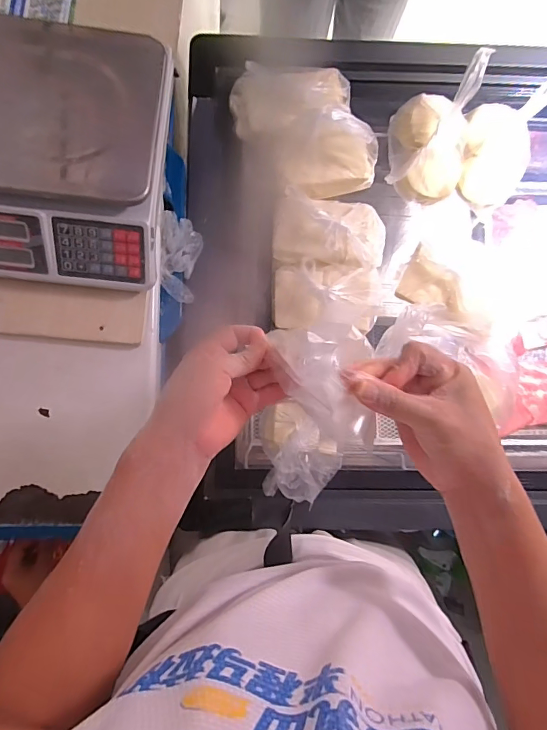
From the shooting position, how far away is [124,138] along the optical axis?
0.528 m

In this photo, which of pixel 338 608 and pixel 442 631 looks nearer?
pixel 338 608

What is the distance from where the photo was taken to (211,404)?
0.371 m

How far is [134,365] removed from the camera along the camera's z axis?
619mm

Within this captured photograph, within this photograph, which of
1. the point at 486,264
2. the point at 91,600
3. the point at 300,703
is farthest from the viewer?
the point at 486,264

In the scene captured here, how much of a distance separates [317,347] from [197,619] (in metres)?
0.256

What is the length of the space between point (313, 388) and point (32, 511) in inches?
18.65

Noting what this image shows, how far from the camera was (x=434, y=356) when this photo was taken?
0.357 m

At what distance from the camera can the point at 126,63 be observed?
53.6 cm

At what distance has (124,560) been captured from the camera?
1.133 ft

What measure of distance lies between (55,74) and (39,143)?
8.9 cm

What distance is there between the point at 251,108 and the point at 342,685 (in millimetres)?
766

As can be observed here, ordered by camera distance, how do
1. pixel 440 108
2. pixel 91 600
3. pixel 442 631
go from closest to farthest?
pixel 91 600 < pixel 442 631 < pixel 440 108

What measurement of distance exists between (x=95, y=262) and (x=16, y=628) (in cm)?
42.0

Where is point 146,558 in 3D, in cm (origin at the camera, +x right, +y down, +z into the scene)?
(-10.6, 16.1, 35.6)

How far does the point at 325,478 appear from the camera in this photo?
64.8 centimetres

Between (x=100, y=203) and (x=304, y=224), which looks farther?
(x=304, y=224)

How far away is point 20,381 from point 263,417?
0.357 m

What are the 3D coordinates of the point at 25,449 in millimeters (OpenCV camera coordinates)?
(-351, 119, 604)

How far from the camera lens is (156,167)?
56.3 cm

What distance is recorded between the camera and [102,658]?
33.3 centimetres

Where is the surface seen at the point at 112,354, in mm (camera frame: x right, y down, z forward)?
(-232, -16, 614)

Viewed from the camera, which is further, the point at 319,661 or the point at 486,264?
the point at 486,264
